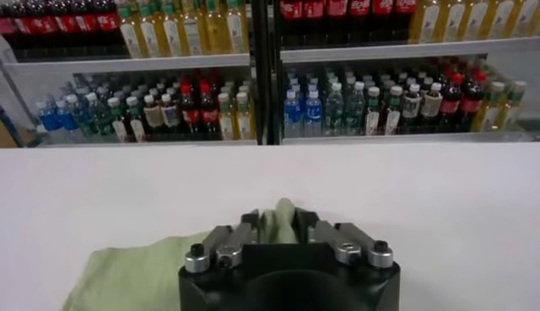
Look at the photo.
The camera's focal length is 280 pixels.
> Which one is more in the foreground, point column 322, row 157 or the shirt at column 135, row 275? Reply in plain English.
Of the two, point column 322, row 157 and the shirt at column 135, row 275, the one nearest the camera is the shirt at column 135, row 275.
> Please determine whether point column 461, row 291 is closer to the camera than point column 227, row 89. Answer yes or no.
yes
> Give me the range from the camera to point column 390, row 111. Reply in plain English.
Point column 390, row 111 lies at roughly 103 cm from the camera.
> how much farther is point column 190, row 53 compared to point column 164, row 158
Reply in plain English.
The depth gap between point column 164, row 158 and the farther point column 190, row 53 is 66 cm.
